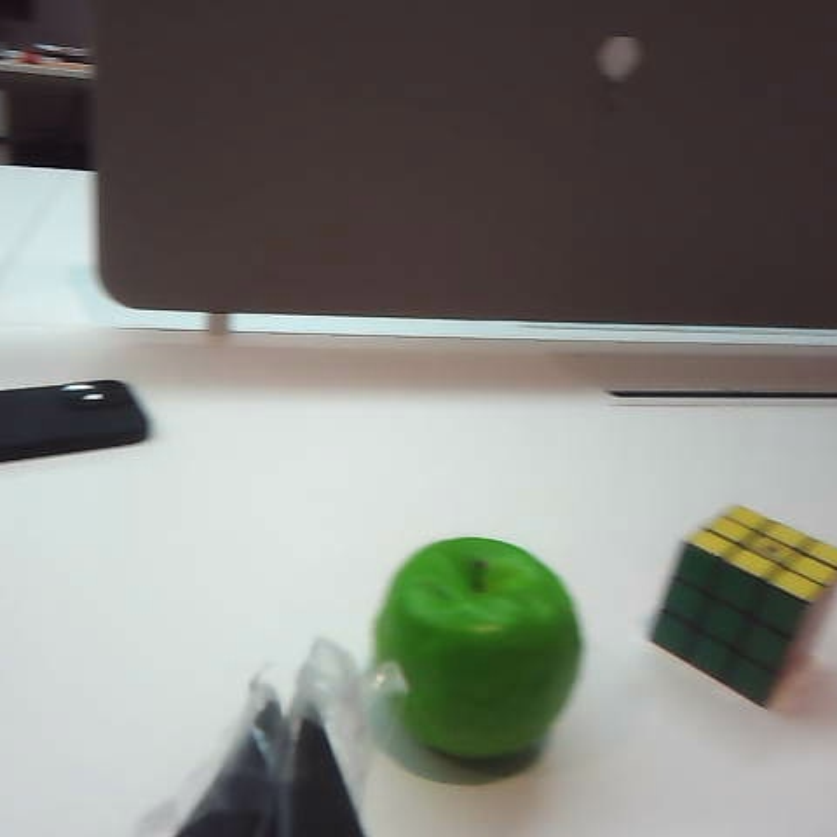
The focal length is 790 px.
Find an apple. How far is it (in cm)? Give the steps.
Location: (478, 623)
Edge pixels: (438, 750), (514, 546)
Size in the image = √((514 - 438)² + (750 - 546)²) = 218 px
Physical size ≈ 8.1 cm
Depth = focal length · physical size / size in the image = 790 · 8.1 / 218 = 29.4 cm
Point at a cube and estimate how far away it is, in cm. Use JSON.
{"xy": [754, 583], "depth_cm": 33.7}
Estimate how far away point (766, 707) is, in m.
0.347
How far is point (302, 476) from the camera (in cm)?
48.7
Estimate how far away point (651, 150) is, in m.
0.692
